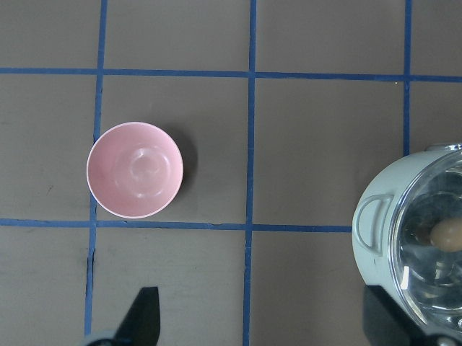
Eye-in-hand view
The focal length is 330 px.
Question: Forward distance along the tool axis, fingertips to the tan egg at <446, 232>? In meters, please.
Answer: 0.27 meters

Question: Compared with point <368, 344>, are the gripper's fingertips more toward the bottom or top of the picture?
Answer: Top

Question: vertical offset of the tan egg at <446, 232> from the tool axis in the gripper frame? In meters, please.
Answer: 0.05 meters down

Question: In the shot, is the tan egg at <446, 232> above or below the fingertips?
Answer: Above

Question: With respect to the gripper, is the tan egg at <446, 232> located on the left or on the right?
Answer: Right

